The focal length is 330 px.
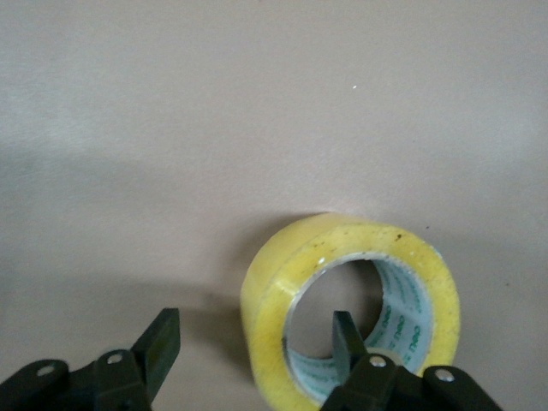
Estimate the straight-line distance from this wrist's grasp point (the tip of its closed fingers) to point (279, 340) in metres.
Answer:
0.017

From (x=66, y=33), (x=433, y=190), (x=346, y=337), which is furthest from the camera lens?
(x=433, y=190)

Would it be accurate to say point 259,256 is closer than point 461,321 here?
Yes

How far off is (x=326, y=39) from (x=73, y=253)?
0.185 meters

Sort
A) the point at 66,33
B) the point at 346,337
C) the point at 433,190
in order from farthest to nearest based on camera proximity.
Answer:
the point at 433,190, the point at 66,33, the point at 346,337

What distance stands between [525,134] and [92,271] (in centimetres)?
28.6

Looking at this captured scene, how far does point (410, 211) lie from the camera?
211 millimetres

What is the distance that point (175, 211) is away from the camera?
0.601 feet

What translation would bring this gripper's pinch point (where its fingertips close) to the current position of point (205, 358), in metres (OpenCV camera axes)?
(-0.031, 0.024, 0.028)

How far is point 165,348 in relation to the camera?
5.36 inches

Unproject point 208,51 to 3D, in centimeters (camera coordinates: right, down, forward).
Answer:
(-3.7, -8.6, 18.1)

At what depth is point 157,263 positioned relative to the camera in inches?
7.21

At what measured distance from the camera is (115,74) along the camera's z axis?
17.2 centimetres

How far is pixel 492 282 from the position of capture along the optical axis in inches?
8.98

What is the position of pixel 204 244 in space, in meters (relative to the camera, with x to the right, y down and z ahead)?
(-0.041, 0.020, 0.187)

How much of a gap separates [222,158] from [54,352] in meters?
0.137

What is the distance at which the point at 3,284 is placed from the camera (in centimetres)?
16.9

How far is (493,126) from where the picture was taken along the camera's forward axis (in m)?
0.220

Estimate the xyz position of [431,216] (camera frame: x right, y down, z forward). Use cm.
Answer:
(10.0, 0.5, 21.5)

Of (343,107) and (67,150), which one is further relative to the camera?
(343,107)

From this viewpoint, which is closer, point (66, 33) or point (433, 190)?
point (66, 33)

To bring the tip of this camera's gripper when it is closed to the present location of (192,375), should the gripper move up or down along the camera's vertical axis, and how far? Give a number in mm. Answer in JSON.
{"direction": "down", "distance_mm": 34}

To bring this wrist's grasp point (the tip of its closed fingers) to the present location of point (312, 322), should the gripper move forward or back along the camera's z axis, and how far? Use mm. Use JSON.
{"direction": "forward", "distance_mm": 39}

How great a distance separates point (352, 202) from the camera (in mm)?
203

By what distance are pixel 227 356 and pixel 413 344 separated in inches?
4.14

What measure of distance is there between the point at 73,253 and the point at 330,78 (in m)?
0.173

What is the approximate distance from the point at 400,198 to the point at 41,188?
0.203 metres
